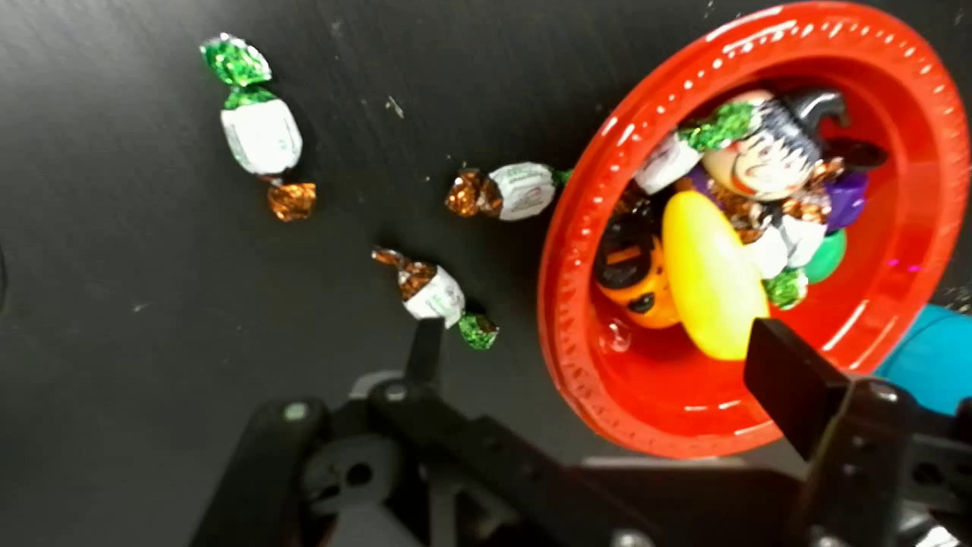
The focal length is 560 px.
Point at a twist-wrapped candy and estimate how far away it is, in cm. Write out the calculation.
Position in the image: (261, 131)
Edges: (228, 141), (291, 113)
Apparent size = √((291 − 228)² + (141 − 113)²) = 69 px
Real size ≈ 2.2 cm
Depth = focal length × real size ÷ apparent size = 560 × 2.2 ÷ 69 = 17.9 cm
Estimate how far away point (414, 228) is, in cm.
22.1
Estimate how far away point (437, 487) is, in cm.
9.5
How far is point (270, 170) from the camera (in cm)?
18.5
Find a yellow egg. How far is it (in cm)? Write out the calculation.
Position in the image: (714, 276)
Edges: (684, 192), (740, 359)
Apparent size = √((740 − 684)² + (359 − 192)²) = 176 px
Real size ≈ 6.3 cm
Depth = focal length × real size ÷ apparent size = 560 × 6.3 ÷ 176 = 20.0 cm
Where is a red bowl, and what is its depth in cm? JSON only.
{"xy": [659, 397], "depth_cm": 22.6}
